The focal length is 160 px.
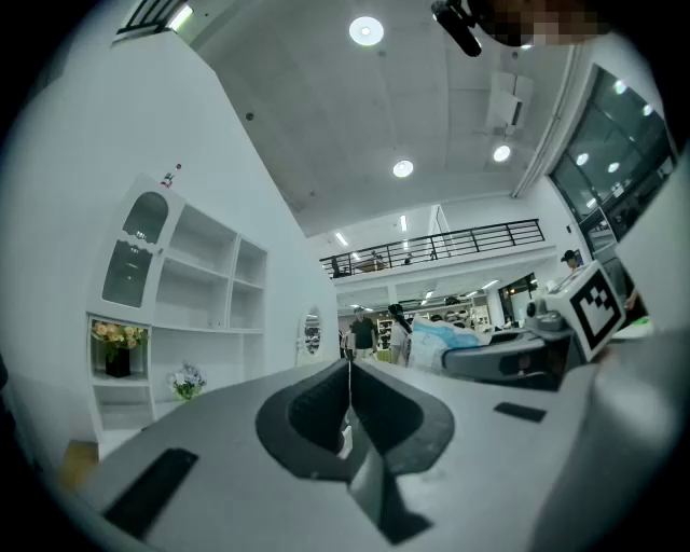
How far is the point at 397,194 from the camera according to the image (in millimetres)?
4971

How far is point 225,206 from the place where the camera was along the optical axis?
3.609 ft

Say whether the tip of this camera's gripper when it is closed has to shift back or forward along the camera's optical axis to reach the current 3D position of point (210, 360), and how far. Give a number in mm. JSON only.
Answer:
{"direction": "forward", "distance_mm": 705}

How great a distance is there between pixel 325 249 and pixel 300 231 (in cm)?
448.5

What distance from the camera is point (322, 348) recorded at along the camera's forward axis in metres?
2.12

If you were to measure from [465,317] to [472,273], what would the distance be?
1.28m

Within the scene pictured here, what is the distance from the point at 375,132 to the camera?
3.48 metres

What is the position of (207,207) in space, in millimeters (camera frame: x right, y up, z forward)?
(-1041, 518, 938)

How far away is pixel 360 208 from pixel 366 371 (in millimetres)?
5760

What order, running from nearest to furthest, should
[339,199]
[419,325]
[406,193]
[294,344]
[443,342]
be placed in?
[443,342], [419,325], [294,344], [406,193], [339,199]

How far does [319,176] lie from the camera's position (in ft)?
15.19

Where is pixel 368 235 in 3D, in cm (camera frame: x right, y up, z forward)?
(85.5, 166.2, 639.3)

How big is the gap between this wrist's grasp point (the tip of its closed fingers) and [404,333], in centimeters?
221.8

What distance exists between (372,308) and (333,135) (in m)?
5.54

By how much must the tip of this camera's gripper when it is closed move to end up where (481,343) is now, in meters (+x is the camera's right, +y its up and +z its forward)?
(0.135, -0.018, 0.026)

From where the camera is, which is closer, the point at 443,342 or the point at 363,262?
the point at 443,342

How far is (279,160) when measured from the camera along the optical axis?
3949 mm

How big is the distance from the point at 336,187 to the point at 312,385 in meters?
5.82

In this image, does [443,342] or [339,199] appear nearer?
[443,342]

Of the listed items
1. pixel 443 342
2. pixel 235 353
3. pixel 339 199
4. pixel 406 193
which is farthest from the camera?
pixel 339 199

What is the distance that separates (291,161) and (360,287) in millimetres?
4302

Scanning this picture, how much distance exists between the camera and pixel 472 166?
398.9cm

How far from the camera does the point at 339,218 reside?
18.002 feet

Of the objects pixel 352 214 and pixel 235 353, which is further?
pixel 352 214

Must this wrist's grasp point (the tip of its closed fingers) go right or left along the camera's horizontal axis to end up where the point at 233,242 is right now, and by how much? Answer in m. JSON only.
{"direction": "left", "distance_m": 0.779}

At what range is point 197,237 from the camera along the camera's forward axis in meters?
0.86

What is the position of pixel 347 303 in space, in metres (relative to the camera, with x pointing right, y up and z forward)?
(0.027, -0.949, 5.675)
